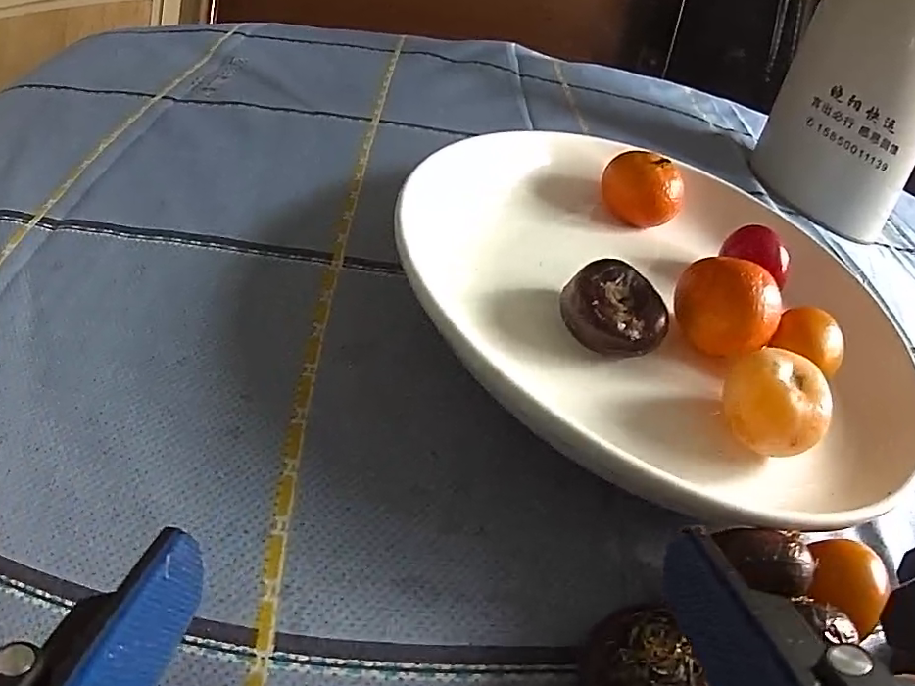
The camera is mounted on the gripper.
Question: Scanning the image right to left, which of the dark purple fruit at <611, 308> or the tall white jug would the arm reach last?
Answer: the dark purple fruit

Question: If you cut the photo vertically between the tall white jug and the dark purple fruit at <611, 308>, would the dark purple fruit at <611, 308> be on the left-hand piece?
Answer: yes

